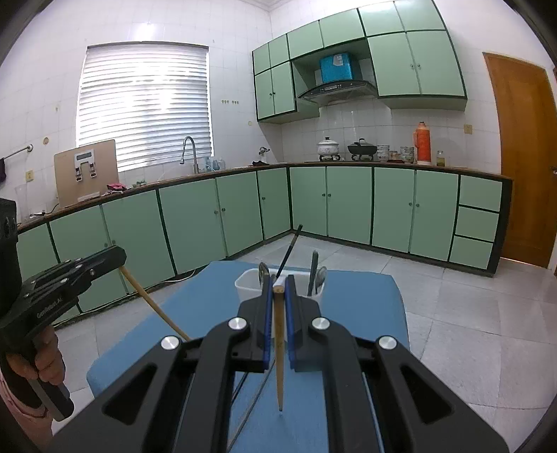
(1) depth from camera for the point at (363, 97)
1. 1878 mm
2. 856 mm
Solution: 1
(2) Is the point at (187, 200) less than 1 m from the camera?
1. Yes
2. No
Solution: 2
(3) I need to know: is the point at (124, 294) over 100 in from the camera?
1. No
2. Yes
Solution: 1
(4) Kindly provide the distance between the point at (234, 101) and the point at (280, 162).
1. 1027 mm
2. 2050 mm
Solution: 1
